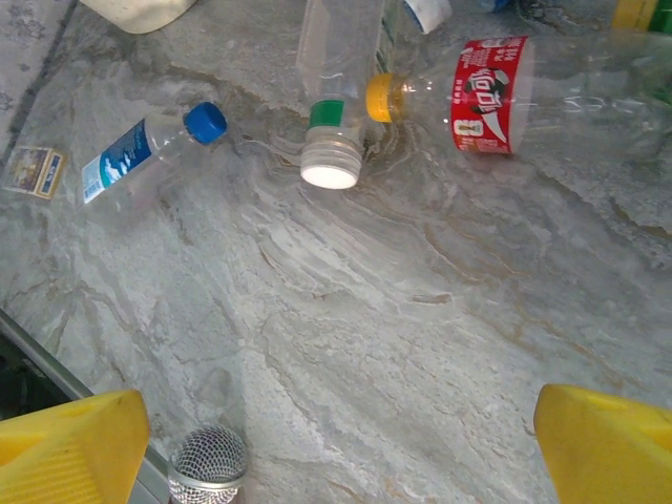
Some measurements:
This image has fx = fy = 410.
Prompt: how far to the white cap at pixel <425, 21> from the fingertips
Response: The fingertips are 10.2 inches from the white cap at pixel <425, 21>.

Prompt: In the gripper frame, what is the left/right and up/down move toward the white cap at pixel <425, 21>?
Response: Aligning the claw with the white cap at pixel <425, 21> in gripper coordinates takes 2.3 inches to the right and 3.7 inches up.

